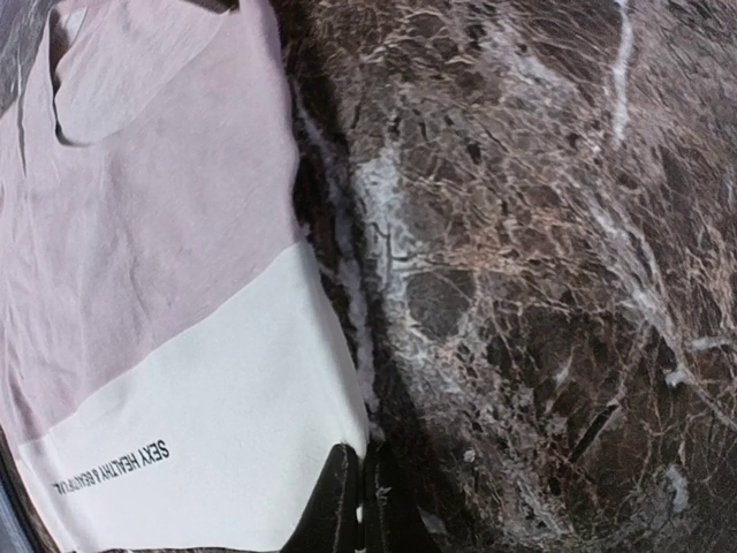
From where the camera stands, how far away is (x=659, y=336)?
7.0 centimetres

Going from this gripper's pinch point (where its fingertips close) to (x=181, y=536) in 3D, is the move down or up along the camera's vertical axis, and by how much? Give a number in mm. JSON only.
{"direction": "down", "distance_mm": 53}

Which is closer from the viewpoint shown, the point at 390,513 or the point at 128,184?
the point at 390,513

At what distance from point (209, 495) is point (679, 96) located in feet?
0.601

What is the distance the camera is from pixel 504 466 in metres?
0.083

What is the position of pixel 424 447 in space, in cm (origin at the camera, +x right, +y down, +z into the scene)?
(1.7, 4.2, 9.1)

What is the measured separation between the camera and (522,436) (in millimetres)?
82

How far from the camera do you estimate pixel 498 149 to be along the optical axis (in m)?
0.084

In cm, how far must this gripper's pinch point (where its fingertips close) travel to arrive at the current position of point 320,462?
1.1

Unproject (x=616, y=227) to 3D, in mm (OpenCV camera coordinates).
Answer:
(57, -11, 74)

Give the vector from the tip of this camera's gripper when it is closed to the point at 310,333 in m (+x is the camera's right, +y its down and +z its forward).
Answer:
(-0.012, -0.037, 0.006)

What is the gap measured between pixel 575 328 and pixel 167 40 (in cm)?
16.8

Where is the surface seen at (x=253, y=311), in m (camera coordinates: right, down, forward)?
(-0.029, 0.010, 0.108)

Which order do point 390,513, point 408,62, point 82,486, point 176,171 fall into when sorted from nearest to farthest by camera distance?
point 390,513 → point 408,62 → point 176,171 → point 82,486

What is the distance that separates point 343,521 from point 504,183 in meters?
0.080

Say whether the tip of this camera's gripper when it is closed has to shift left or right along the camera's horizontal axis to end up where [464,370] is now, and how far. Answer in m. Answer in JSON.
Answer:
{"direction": "right", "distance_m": 0.024}

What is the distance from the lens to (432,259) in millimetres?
90

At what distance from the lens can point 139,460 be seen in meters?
0.131

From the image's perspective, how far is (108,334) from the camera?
0.134m

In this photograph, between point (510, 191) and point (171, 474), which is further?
point (171, 474)

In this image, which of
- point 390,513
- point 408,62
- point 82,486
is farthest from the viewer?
point 82,486

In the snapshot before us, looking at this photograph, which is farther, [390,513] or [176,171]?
[176,171]

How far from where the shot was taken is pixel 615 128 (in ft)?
0.240

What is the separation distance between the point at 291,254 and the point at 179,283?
0.045 metres

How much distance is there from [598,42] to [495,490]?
114 millimetres

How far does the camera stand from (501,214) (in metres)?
0.084

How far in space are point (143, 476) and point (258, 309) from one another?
9.7 centimetres
